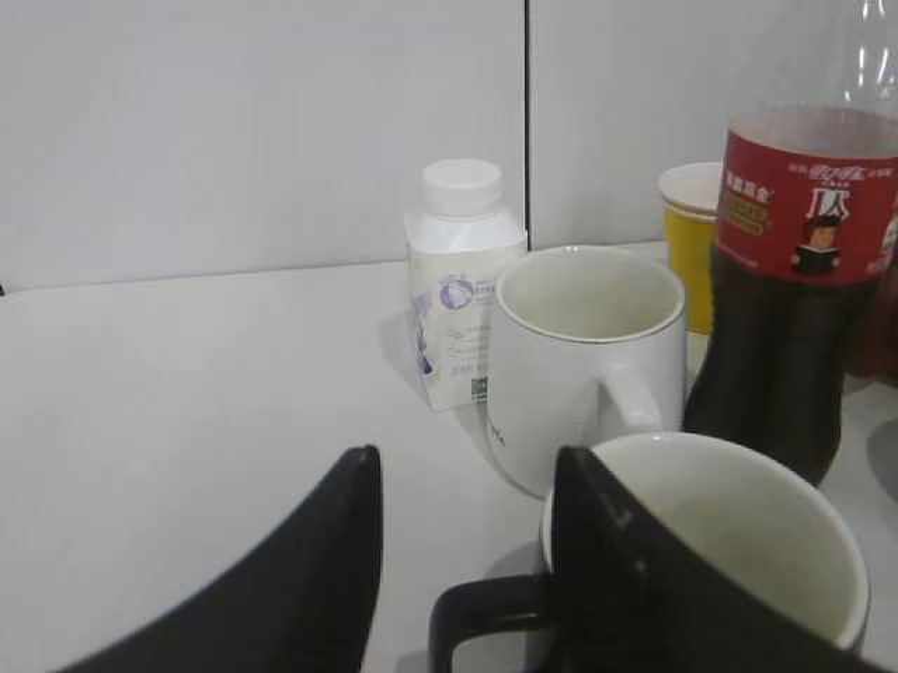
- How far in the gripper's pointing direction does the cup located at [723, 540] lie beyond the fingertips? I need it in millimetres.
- 77 millimetres
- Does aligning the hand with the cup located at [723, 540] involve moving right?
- yep
